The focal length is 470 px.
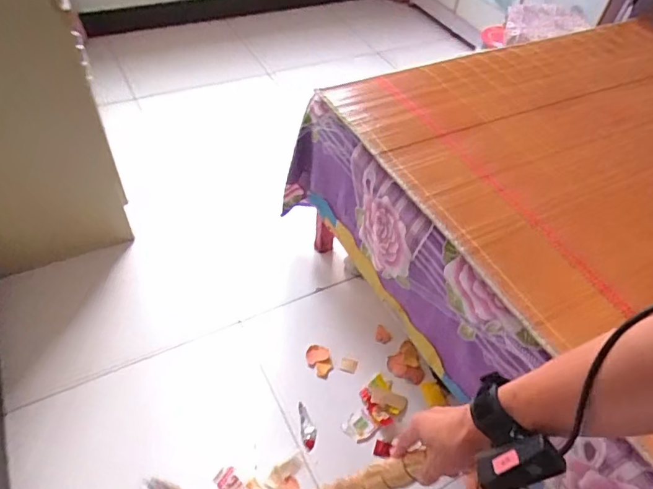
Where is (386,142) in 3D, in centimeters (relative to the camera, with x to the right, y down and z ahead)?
(12.9, -21.9, 100.7)

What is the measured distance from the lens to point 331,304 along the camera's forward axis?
1373mm

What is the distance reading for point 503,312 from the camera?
30.72 inches

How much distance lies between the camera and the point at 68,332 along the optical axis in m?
1.44

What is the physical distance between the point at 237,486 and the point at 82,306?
78.2 centimetres

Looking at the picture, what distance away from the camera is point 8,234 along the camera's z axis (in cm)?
127.3

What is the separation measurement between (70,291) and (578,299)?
4.473ft

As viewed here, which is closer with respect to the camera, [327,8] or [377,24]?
[327,8]

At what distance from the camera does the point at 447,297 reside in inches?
34.84

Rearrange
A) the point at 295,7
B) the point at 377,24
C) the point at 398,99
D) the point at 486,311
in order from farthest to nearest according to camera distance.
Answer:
the point at 377,24 > the point at 295,7 > the point at 398,99 > the point at 486,311

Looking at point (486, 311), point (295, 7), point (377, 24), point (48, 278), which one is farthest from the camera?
point (377, 24)

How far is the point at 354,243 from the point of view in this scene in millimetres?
1191

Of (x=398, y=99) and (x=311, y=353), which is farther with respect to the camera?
(x=311, y=353)

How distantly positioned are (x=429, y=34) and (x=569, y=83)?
152.0cm

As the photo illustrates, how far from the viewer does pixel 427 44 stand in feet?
8.83

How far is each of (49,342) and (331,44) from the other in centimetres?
181.4

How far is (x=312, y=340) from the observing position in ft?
4.27

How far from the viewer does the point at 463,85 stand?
1150 millimetres

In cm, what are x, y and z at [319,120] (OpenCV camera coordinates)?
(-1.7, -29.2, 111.0)

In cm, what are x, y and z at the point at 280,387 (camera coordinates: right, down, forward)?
(-11.7, 36.7, 121.0)

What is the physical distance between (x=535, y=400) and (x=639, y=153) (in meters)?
0.95

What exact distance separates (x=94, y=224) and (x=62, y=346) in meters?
0.39

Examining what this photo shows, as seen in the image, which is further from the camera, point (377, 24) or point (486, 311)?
point (377, 24)
